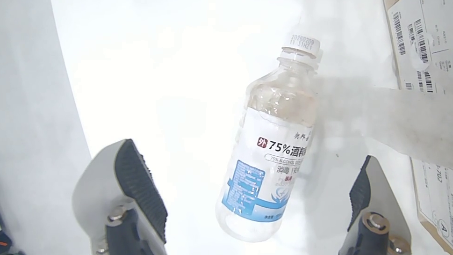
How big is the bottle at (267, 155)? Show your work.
Physical span ≈ 17.3 cm
Edges: (245, 240), (300, 35)
Span in pixels = √((300 − 245)² + (240 − 35)²) = 212 px
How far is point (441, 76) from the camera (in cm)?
13.4
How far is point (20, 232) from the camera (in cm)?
126.2
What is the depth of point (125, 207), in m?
0.086
